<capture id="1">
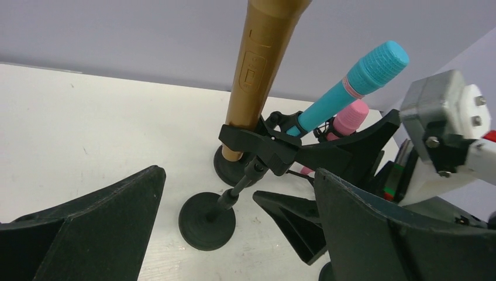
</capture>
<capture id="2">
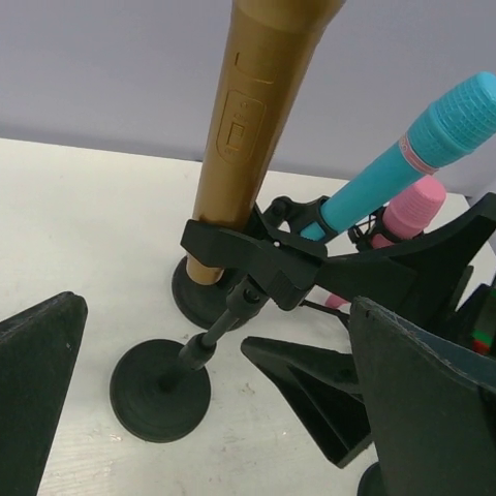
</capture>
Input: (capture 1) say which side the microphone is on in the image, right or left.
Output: Right
